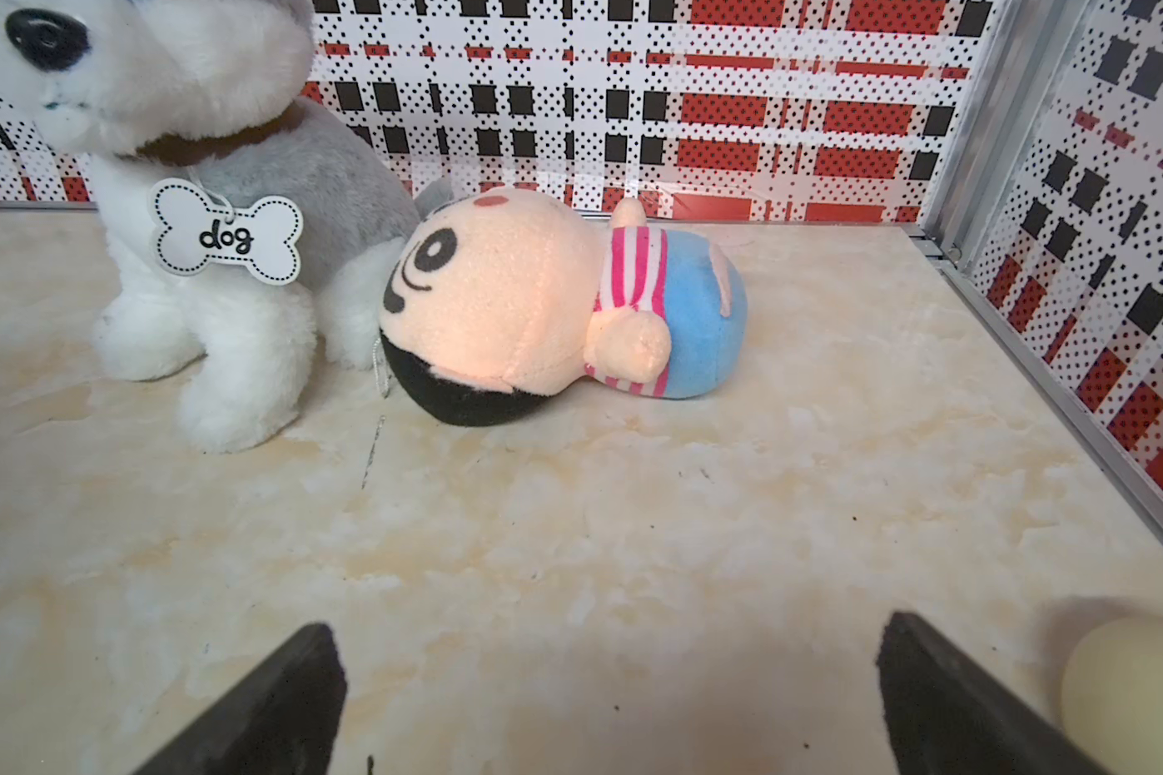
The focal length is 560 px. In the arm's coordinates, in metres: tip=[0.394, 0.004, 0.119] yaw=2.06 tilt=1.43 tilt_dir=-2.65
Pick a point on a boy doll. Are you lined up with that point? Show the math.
Boy doll: at (544, 304)
Going straight down, the gripper lands: below the picture
Gap right in the picture ≈ -0.027 m
Gap up in the picture ≈ 0.155 m
Picture right, in the arm's axes = (cos(yaw), sin(yaw)) = (cos(2.06), sin(2.06)) = (-0.470, 0.883)
Picture up, in the arm's axes = (-sin(yaw), cos(yaw)) = (-0.883, -0.470)
Move = gap right × picture right + gap up × picture up = -0.027 × (-0.470, 0.883) + 0.155 × (-0.883, -0.470) = (-0.124, -0.097) m
Goal = tip + move = (0.394, 0.004) + (-0.124, -0.097) = (0.270, -0.093) m
Length of the move = √((-0.124)² + (-0.097)²) = 0.157 m
Lined up (within 0.02 m)? 0.157 ≥ 0.02, so no
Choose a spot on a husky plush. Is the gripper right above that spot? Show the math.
Husky plush: at (189, 113)
Going straight down, the gripper lands: below the picture
Gap right in the picture ≈ -0.161 m
Gap up in the picture ≈ 0.168 m
Picture right, in the arm's axes = (cos(yaw), sin(yaw)) = (cos(2.06), sin(2.06)) = (-0.470, 0.883)
Picture up, in the arm's axes = (-sin(yaw), cos(yaw)) = (-0.883, -0.470)
Move = gap right × picture right + gap up × picture up = -0.161 × (-0.470, 0.883) + 0.168 × (-0.883, -0.470) = (-0.073, -0.221) m
Goal = tip + move = (0.394, 0.004) + (-0.073, -0.221) = (0.321, -0.217) m
Length of the move = √((-0.073)² + (-0.221)²) = 0.233 m
Lined up (within 0.02 m)? 0.233 ≥ 0.02, so no
